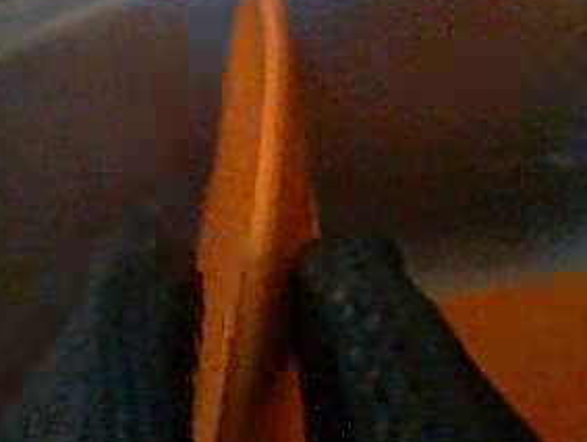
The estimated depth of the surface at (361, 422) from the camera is 7 cm.
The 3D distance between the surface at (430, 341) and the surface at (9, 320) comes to 22 cm.
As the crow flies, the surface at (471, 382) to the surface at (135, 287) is 3 cm.
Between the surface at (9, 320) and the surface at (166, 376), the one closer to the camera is the surface at (166, 376).
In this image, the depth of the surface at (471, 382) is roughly 7 cm.
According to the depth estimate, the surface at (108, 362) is 7 cm from the camera.
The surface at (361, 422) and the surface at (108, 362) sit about 2 cm from each other.
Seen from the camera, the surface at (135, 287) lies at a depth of 8 cm.
